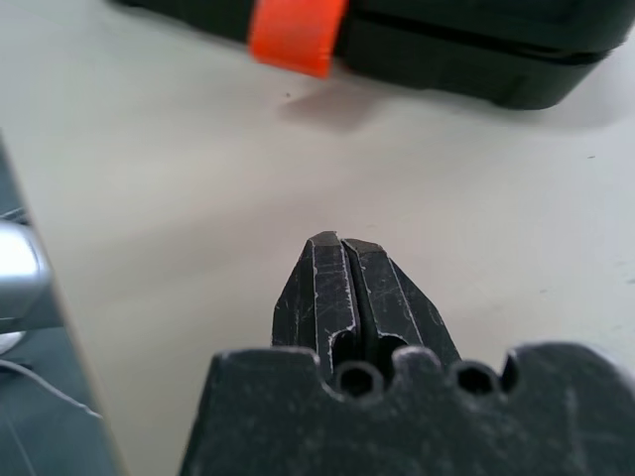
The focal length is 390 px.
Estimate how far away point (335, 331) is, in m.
0.065
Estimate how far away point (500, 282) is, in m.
0.131
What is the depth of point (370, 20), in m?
0.148
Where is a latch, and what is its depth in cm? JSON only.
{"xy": [295, 29], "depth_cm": 13.4}
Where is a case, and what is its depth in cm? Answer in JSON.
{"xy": [475, 50], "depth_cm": 14.9}
